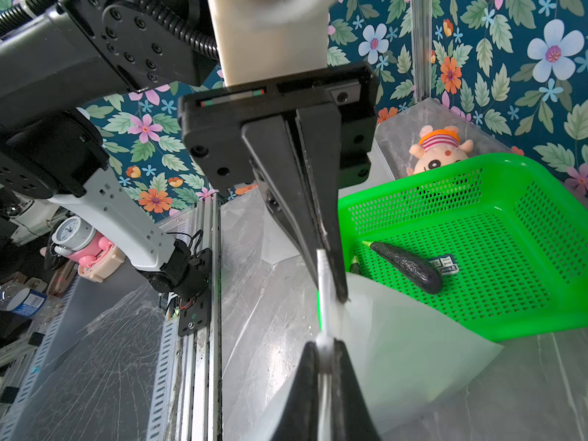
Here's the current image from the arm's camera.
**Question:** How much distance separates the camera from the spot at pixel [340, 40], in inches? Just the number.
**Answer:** 24.9

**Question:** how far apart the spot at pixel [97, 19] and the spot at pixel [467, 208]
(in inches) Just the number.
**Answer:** 21.5

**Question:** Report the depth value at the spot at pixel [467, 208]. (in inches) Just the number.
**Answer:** 17.7

